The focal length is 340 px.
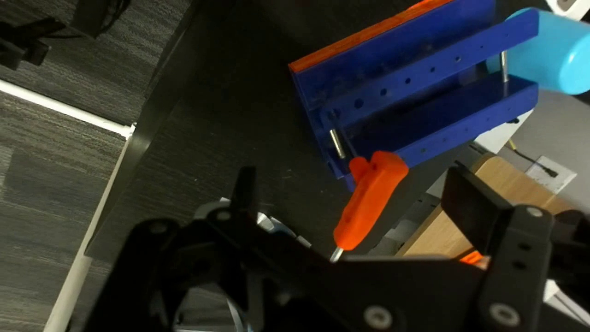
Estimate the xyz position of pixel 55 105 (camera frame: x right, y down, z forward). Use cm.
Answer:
(-83.7, -19.6, 115.9)

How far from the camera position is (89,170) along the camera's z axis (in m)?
1.315

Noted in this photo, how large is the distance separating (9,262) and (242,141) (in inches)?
66.51

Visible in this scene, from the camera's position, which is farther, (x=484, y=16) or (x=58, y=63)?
(x=58, y=63)

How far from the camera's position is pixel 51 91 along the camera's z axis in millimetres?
1129

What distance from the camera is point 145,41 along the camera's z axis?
1121 mm

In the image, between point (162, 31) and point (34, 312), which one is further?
point (34, 312)

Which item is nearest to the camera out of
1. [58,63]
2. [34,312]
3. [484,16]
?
[484,16]

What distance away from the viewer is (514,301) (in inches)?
2.91

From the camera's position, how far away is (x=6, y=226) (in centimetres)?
135.9

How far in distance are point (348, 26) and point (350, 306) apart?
0.285 metres

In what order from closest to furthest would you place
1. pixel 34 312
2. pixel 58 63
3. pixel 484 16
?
1. pixel 484 16
2. pixel 58 63
3. pixel 34 312

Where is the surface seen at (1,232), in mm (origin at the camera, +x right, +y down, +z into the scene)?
(-1207, 286, 1368)

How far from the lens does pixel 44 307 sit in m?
1.638

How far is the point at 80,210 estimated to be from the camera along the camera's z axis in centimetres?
139.5

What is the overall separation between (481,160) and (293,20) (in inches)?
28.36

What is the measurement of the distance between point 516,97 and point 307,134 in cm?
19.9

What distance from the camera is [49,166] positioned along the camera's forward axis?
127.2 cm

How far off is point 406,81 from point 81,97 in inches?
48.22

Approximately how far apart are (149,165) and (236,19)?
0.160 metres

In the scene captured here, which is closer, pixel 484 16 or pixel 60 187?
pixel 484 16

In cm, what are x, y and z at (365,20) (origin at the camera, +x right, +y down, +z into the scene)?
(6.2, -13.0, 31.0)

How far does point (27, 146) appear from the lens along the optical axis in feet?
3.994
